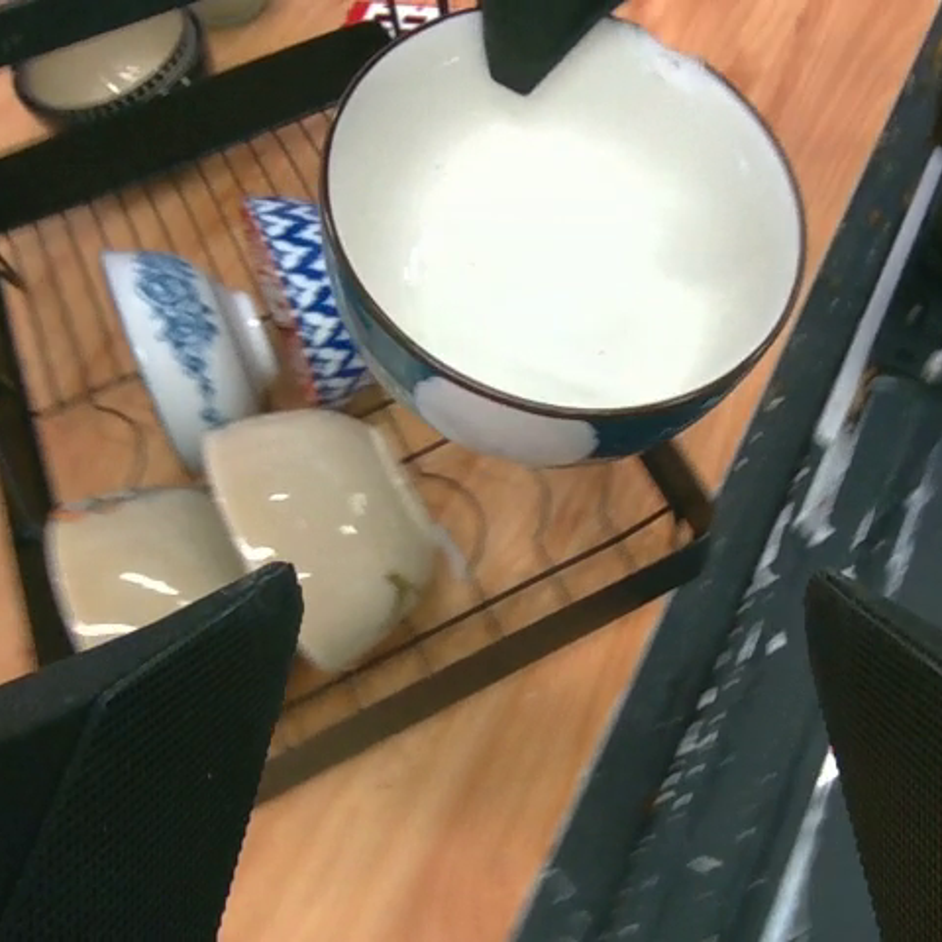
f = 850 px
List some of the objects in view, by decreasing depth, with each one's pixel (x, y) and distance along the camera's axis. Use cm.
- small round bowl: [95, 77]; 51.7 cm
- blue and white cup: [330, 369]; 39.8 cm
- beige cup: [322, 493]; 32.3 cm
- beige cup: [120, 564]; 31.2 cm
- small round bowl: [579, 267]; 23.7 cm

